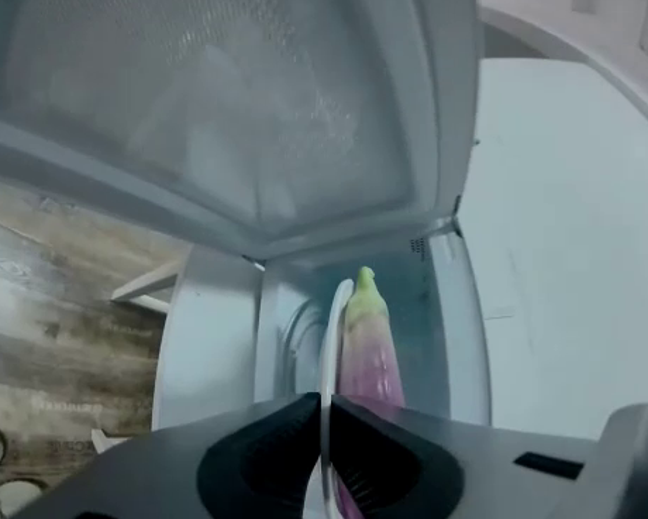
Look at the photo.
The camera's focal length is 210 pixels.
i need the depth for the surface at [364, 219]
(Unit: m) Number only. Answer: 0.188
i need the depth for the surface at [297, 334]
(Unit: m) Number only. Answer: 0.270
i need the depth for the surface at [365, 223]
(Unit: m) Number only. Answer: 0.194
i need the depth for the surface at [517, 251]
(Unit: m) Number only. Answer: 0.426
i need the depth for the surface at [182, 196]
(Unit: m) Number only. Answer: 0.140
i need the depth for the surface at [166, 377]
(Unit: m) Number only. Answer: 0.139
